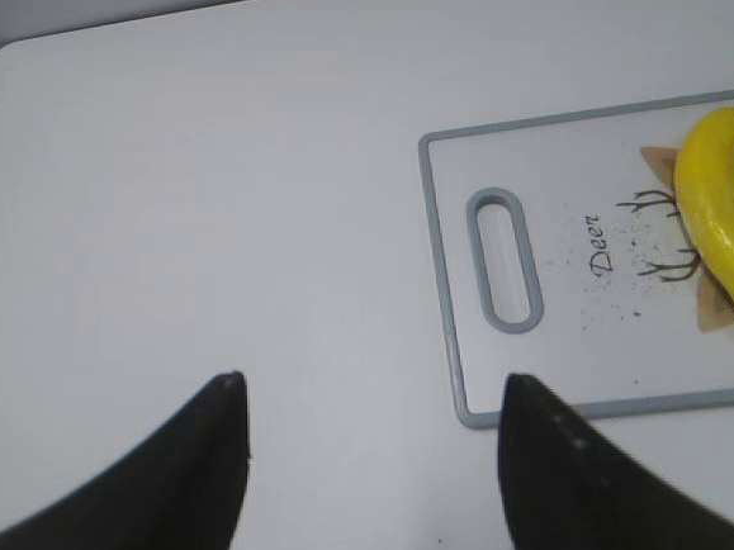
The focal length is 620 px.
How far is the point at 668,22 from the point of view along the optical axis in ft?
1.637

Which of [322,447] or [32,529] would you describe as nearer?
[32,529]

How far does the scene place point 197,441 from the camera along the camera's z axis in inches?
3.60

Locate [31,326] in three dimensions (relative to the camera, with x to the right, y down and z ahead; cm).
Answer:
(-25.1, 3.8, 46.9)

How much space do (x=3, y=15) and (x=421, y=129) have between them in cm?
39.9

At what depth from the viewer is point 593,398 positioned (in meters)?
0.393

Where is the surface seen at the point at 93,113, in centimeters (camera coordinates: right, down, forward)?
(-23.9, -14.1, 54.0)

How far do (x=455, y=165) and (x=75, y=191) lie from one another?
30.9cm

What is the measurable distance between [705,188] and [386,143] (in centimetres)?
22.5

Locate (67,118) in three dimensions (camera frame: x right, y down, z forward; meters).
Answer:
(-0.261, -0.137, 0.541)

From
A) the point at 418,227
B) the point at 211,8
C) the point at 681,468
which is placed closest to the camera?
the point at 681,468

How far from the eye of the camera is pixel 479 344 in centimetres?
41.6

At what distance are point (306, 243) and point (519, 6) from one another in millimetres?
274

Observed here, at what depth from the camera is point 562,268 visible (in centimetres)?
42.8

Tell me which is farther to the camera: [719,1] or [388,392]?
[719,1]

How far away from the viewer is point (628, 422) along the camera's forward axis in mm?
393

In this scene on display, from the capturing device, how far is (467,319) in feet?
1.389

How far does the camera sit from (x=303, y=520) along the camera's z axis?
1.293 ft

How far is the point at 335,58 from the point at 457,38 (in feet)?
0.341

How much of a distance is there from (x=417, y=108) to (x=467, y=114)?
0.131ft

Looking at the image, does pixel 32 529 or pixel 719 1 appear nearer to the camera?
pixel 32 529

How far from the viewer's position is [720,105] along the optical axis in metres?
0.460

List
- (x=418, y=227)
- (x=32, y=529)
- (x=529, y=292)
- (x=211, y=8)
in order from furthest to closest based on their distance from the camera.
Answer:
1. (x=211, y=8)
2. (x=418, y=227)
3. (x=529, y=292)
4. (x=32, y=529)
